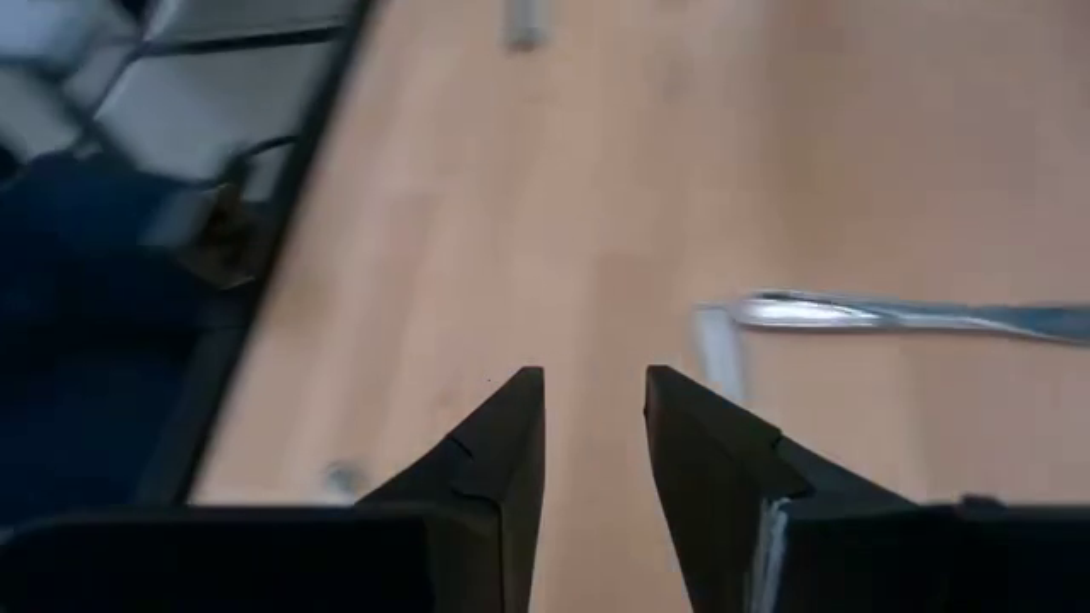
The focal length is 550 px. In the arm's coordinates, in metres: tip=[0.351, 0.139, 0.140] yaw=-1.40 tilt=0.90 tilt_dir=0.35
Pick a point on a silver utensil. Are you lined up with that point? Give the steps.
Silver utensil: at (789, 309)
Spot straight below the gripper: (644, 514)
Error right in the picture ≈ 0.073 m
Error up in the picture ≈ 0.085 m
Picture right, in the arm's axes = (cos(yaw), sin(yaw)) = (cos(-1.40), sin(-1.40)) = (0.170, -0.985)
Picture up, in the arm's axes = (-sin(yaw), cos(yaw)) = (0.985, 0.170)
Move = error right * picture right + error up * picture up = 0.073 * (0.170, -0.985) + 0.085 * (0.985, 0.170) = (0.096, -0.057) m
Goal = tip + move = (0.351, 0.139) + (0.096, -0.057) = (0.447, 0.082) m
Length of the move = sqrt(0.096^2 + (-0.057)^2) = 0.112 m
Lined up (within 0.02 m)? 0.112 >= 0.02, so no
